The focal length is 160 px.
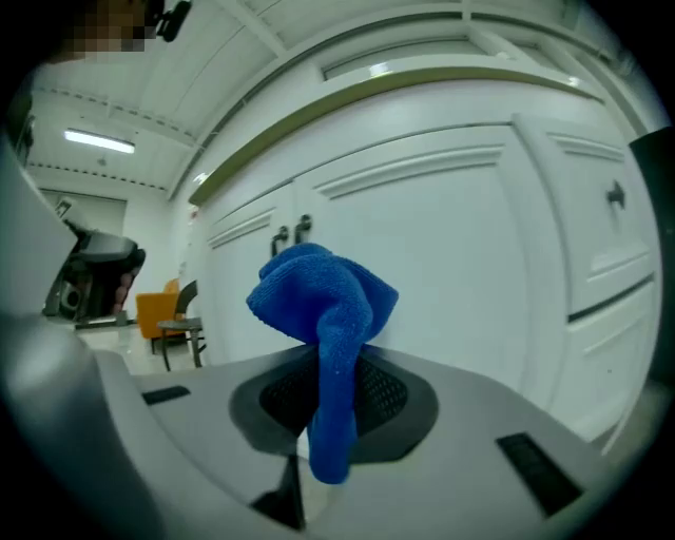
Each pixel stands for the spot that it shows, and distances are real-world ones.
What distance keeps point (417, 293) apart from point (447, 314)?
0.036m

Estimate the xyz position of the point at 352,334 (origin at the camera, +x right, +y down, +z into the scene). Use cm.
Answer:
(0.8, 3.7, 8.2)

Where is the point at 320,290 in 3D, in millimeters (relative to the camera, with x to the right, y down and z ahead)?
(-10, 13, 84)

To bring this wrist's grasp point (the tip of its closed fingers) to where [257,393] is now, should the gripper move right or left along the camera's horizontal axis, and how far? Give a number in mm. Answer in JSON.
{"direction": "left", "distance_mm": 23}

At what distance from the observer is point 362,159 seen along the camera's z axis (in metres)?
0.162

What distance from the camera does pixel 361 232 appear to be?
166 millimetres

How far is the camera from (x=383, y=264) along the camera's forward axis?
0.156m

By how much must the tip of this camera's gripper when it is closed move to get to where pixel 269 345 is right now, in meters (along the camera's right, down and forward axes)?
(-0.101, 0.071, 0.118)

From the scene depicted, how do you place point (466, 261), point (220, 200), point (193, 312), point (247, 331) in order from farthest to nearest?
1. point (193, 312)
2. point (220, 200)
3. point (247, 331)
4. point (466, 261)

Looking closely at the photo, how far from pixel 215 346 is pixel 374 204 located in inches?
17.32

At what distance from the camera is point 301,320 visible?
88 millimetres

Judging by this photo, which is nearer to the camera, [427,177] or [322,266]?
[322,266]

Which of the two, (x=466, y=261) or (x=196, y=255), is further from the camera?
(x=196, y=255)

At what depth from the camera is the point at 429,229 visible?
138 mm

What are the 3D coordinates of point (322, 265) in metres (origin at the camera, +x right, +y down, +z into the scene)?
(-0.009, -0.001, 0.089)

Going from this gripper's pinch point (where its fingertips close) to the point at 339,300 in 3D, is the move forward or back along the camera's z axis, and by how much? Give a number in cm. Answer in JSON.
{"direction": "back", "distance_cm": 2.1}

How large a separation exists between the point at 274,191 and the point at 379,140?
0.159 metres

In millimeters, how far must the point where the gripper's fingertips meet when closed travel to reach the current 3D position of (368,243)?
103

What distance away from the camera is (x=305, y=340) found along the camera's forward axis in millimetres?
92

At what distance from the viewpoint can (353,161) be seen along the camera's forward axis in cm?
16.6

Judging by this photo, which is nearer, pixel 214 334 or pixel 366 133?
pixel 366 133

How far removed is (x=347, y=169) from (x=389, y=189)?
5.7 cm

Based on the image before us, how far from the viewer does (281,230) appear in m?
0.200

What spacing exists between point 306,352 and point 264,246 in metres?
0.190

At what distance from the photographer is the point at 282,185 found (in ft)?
0.690

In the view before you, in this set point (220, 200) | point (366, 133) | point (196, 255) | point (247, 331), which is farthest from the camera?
point (196, 255)

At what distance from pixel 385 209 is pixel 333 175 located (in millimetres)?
77
